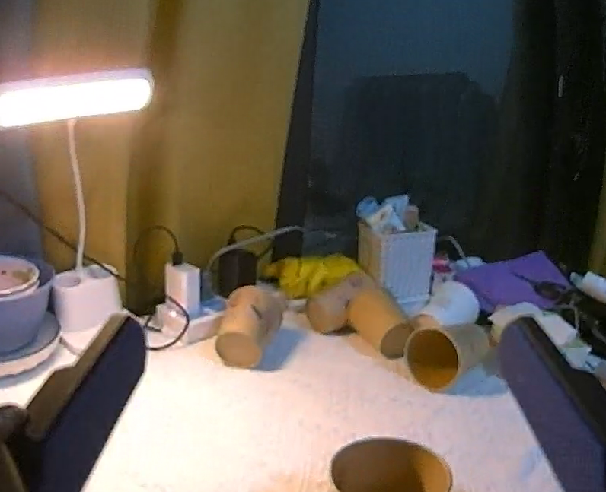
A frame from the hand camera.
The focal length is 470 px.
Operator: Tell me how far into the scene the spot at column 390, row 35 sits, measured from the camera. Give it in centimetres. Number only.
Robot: 83.3
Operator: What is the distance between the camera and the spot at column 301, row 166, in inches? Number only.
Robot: 29.1
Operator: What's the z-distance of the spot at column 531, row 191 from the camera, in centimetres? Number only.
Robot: 126.6
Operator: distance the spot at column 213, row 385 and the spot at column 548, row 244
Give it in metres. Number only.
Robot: 1.088
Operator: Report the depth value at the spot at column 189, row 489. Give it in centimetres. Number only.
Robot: 32.0
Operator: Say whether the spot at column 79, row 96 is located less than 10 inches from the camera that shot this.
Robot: No.
